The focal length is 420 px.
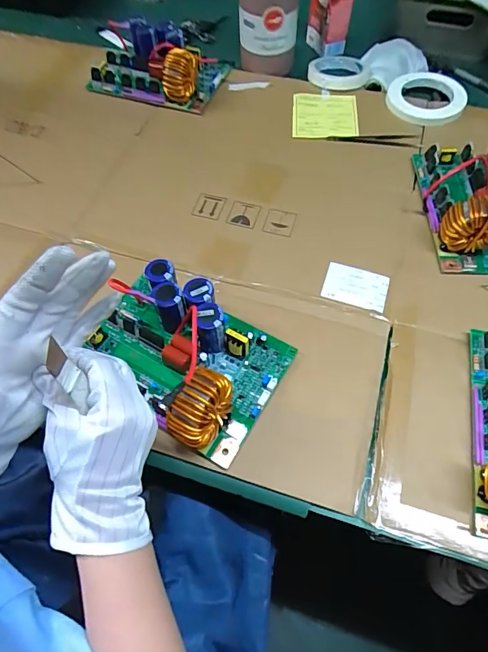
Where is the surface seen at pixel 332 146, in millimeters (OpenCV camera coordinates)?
(125, -253, 597)

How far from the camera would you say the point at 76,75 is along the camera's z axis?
2.148ft

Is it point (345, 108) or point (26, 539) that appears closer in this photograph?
point (26, 539)

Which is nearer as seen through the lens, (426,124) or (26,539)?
(26,539)

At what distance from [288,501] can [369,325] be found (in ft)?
0.658

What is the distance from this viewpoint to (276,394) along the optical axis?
410 millimetres

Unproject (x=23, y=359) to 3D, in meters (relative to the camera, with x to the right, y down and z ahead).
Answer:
(-0.153, 0.023, 0.294)

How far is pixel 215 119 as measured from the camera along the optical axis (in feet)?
1.968

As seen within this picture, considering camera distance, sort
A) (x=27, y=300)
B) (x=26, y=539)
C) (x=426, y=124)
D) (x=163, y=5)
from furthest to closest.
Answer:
1. (x=163, y=5)
2. (x=426, y=124)
3. (x=26, y=539)
4. (x=27, y=300)

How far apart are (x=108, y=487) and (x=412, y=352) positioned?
0.318 metres

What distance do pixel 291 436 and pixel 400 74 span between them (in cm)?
58.6

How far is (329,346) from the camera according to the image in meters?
0.442

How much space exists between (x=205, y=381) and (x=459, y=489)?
241 millimetres

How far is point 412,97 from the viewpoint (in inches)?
25.27

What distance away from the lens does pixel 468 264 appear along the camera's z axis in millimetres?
488

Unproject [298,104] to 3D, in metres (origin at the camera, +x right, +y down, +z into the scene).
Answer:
(0.080, -0.327, 0.624)

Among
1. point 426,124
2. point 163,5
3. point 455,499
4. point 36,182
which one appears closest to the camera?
point 455,499

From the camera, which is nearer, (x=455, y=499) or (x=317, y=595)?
(x=455, y=499)

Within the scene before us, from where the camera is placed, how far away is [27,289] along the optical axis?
26.8 centimetres

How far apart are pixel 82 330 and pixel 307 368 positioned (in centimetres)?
21.9

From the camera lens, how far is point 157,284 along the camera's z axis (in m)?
0.414

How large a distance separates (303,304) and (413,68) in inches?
18.93

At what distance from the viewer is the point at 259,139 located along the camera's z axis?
1.957 ft
